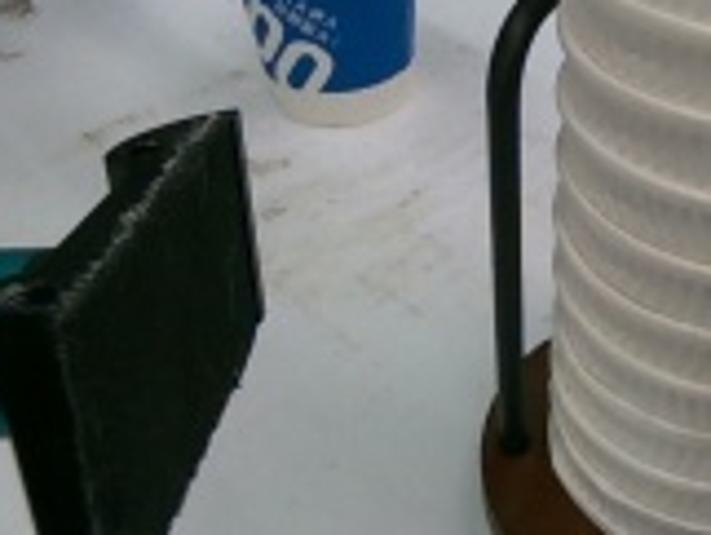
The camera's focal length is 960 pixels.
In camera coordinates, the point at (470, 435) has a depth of 26.1 centimeters.
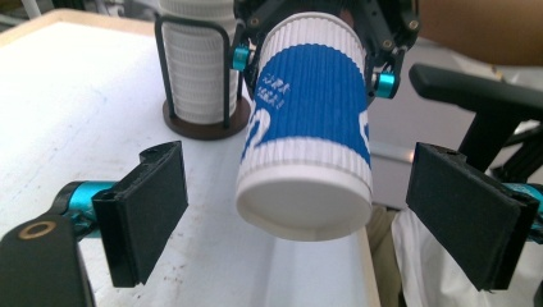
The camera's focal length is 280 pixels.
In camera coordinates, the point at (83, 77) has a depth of 38.2 centimeters.
